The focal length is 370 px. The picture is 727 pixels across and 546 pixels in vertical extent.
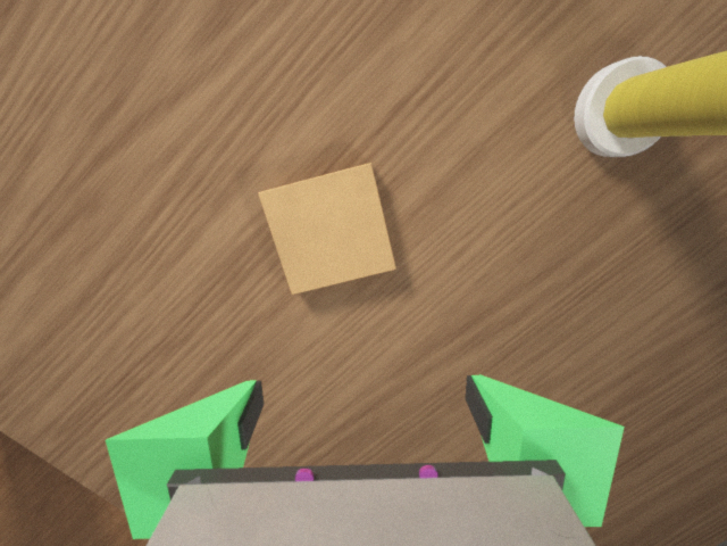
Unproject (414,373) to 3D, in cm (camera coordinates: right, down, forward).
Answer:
(6.4, 12.7, 46.4)

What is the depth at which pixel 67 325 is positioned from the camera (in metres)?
0.439

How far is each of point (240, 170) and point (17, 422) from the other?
0.452 meters

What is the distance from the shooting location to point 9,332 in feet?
1.445

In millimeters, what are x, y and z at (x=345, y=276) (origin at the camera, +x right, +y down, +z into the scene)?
(-19, 4, 402)

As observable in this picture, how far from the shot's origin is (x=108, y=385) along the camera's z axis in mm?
464

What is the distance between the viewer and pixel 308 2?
0.344 meters

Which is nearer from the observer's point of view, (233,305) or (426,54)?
(426,54)

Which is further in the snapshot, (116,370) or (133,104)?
(116,370)

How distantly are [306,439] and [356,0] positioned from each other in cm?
50.7

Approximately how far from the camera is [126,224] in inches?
15.89

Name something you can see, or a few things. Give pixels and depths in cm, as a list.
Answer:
- box (328, 229): 38.6 cm

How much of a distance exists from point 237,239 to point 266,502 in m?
0.353

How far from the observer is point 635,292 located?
0.435 metres

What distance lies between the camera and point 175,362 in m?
0.455

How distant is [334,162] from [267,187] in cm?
7.7

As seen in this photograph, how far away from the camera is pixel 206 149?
38.1cm
